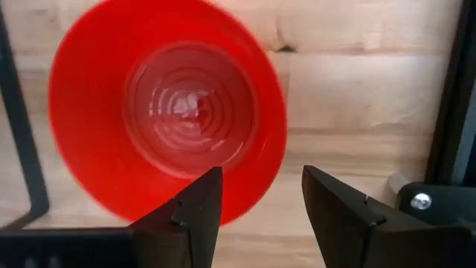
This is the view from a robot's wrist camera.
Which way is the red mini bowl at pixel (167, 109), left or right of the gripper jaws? left
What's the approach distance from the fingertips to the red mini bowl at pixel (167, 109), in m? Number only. 0.061
